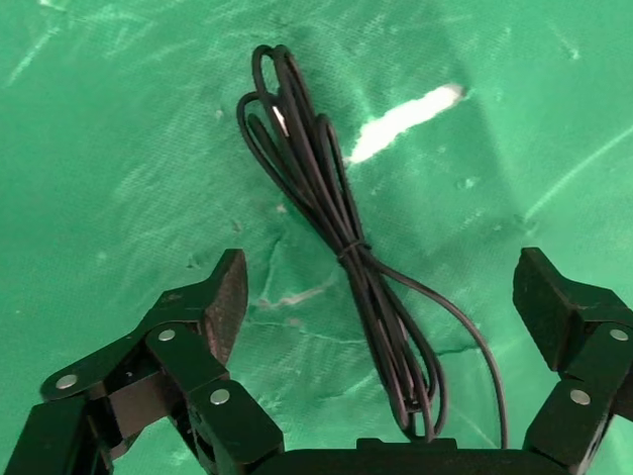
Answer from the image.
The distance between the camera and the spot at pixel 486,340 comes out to 17.0 cm.
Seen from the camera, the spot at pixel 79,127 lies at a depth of 15.9 cm.
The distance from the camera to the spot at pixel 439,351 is 17.2 cm.
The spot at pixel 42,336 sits 16.3 cm from the camera.
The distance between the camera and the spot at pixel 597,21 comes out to 16.0 cm.
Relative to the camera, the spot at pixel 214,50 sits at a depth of 15.8 cm.
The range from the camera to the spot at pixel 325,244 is 16.2 cm.
